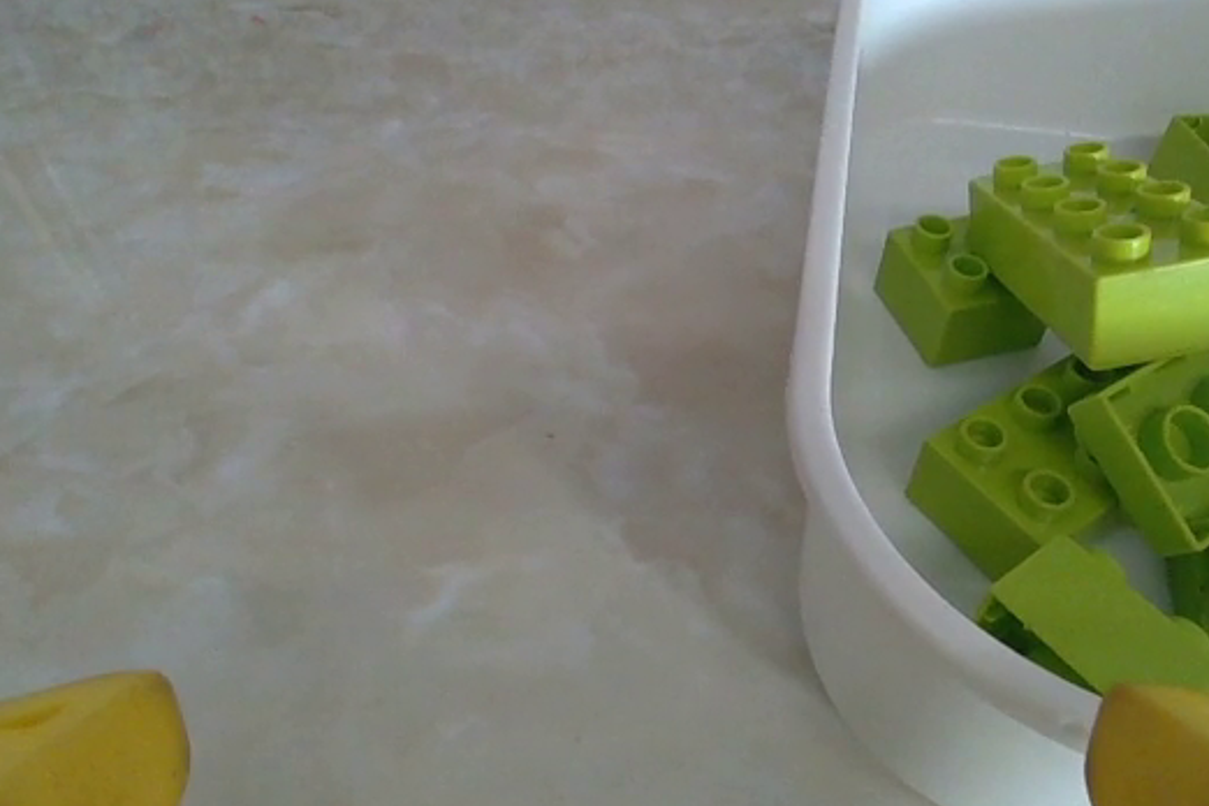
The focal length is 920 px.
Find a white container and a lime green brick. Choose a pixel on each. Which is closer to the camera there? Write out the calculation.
White container: pixel (997, 38), depth ≈ 26.8 cm
Lime green brick: pixel (1140, 272), depth ≈ 15.8 cm
Compare the depths: 15.8 < 26.8
Closer: lime green brick
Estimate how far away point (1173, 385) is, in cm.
17.1
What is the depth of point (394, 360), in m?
0.227
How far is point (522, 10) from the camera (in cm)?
35.9
